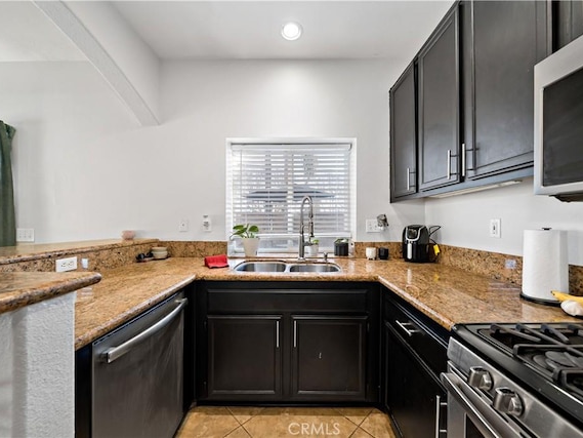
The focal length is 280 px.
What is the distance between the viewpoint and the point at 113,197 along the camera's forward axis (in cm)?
249

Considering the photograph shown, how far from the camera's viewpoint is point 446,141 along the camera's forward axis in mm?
1566

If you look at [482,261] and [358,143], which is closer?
[482,261]

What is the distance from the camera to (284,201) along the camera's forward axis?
8.60ft

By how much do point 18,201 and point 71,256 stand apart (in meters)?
1.60

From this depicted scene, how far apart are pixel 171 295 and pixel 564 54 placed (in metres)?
1.76

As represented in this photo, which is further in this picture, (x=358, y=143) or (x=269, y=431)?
(x=358, y=143)

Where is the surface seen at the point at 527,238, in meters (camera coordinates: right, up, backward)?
(0.95, -0.08, -1.15)

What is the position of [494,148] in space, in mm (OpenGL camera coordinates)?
(866, 302, -1205)

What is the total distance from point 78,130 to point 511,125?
123 inches

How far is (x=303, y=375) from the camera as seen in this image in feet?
5.84

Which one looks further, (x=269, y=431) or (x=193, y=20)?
(x=193, y=20)

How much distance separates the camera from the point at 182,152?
98.1 inches

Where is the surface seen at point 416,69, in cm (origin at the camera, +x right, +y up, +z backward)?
(86, 103, -194)

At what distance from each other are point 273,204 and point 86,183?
166 cm

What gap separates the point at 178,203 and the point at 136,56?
1.17 m

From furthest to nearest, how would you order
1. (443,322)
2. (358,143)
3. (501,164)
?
(358,143) > (501,164) > (443,322)

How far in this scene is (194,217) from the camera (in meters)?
2.49

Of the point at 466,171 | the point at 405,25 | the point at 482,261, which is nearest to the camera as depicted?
the point at 466,171

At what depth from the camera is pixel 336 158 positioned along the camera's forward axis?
103 inches

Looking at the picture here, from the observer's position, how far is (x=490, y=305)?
3.63 ft

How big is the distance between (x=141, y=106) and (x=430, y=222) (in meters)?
2.60

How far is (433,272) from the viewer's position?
181 cm
